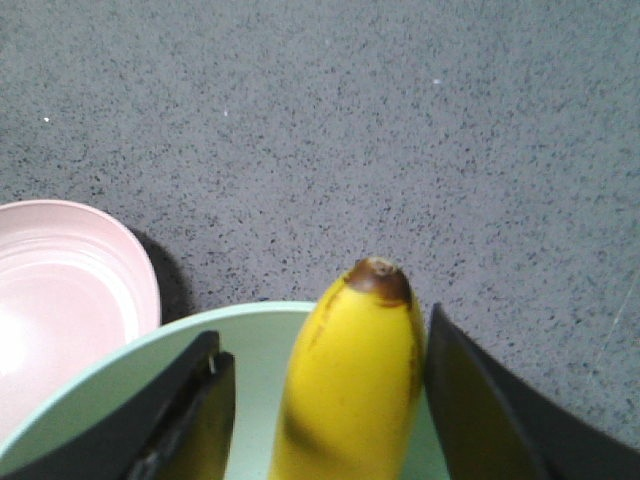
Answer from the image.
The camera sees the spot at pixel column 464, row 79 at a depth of 34.3 centimetres.
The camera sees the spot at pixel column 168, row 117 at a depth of 36.5 centimetres.
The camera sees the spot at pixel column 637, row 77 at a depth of 32.1 centimetres.
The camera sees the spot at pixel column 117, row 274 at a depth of 28.1 centimetres.
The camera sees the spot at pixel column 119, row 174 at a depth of 34.0 centimetres.
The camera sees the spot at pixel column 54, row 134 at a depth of 37.3 centimetres.
